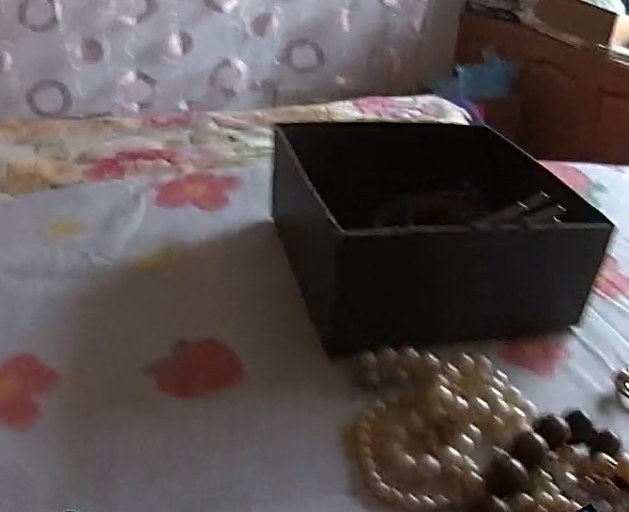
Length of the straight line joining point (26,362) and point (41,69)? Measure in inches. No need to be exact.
76 in.
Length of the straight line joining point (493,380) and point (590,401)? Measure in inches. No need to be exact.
2 in.
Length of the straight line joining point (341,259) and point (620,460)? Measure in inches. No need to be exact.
5 in.
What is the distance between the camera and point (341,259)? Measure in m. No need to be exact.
0.20 m.
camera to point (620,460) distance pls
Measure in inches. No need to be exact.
6 in.
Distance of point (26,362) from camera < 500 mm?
Yes.
